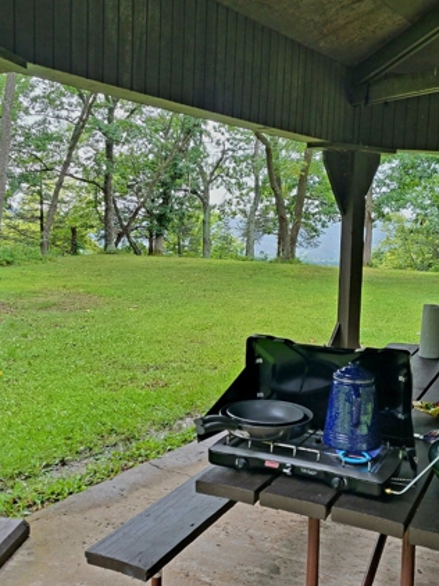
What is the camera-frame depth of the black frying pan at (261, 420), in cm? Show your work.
Edge pixels: (195, 420), (309, 426)
Real span across the line of sight ≈ 27.6 cm
Apparent span = √((309 − 195)² + (426 − 420)²) = 114 px
Focal length ≈ 570 px
Depth = focal length × real span / apparent span = 570 × 27.6 / 114 = 138.0 cm
